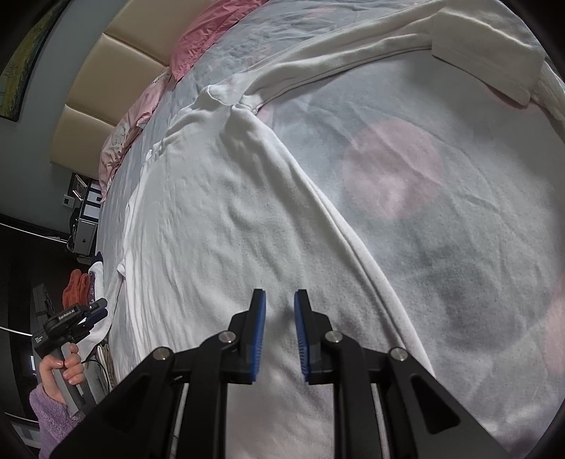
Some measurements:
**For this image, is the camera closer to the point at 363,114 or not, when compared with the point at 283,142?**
yes

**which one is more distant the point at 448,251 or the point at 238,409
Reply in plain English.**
Seen from the camera, of the point at 448,251 and the point at 238,409 the further one is the point at 238,409.

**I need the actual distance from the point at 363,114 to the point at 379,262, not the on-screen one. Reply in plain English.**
The Euclidean distance from the point at 363,114 to the point at 379,262 measures 111 mm.

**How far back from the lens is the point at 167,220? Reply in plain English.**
The z-distance from the camera to the point at 167,220 is 297 mm.

